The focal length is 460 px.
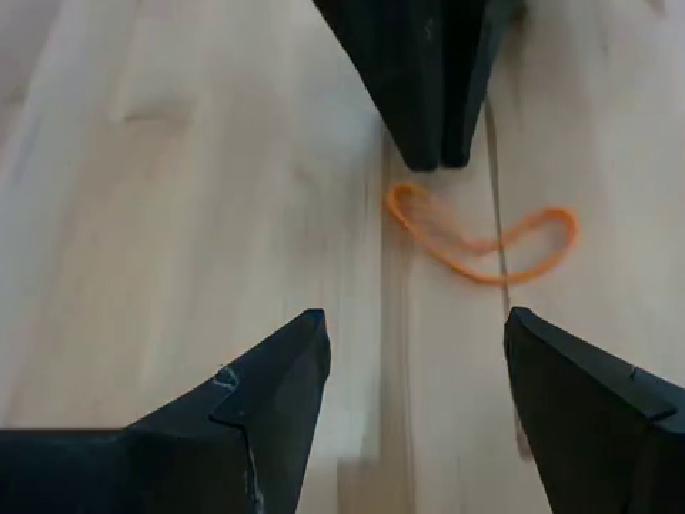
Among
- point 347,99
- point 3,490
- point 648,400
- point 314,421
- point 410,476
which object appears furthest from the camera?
point 347,99

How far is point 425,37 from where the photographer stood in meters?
0.141

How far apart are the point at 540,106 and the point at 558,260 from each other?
0.071 m

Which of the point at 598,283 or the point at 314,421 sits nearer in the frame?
the point at 314,421

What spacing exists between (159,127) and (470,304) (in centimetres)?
16.0

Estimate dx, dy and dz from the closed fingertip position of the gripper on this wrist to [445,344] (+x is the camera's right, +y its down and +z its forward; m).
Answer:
(0.016, 0.012, 0.049)

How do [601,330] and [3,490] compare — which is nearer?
[3,490]

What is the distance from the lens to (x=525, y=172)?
179 mm

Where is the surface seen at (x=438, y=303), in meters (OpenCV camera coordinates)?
(0.034, 0.016, 0.163)

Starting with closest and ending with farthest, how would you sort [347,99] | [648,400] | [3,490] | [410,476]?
[3,490], [648,400], [410,476], [347,99]

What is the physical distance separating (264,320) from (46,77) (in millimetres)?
180

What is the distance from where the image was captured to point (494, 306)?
0.523 feet

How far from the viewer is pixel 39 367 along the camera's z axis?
7.04 inches

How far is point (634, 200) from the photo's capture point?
16.6 centimetres

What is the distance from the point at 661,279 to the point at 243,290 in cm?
15.1

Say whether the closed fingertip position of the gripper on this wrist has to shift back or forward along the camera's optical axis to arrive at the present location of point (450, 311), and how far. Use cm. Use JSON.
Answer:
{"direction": "forward", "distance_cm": 5.3}

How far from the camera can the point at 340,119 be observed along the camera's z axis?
20.4 centimetres

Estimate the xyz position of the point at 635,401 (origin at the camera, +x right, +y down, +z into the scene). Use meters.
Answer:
(0.041, 0.020, 0.062)

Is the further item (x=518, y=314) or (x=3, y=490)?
(x=518, y=314)

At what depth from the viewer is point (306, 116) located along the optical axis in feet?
0.681

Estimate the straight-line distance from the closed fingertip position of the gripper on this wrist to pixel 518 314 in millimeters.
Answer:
22

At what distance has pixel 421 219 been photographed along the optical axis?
7.01 inches

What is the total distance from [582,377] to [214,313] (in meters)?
0.135

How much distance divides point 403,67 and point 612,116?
0.099 meters

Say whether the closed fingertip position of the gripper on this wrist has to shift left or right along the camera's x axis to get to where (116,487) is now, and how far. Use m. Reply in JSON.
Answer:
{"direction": "left", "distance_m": 0.036}

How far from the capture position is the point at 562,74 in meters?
0.195

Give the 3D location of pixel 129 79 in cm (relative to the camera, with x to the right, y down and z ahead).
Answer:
(-10.4, -8.7, 23.4)
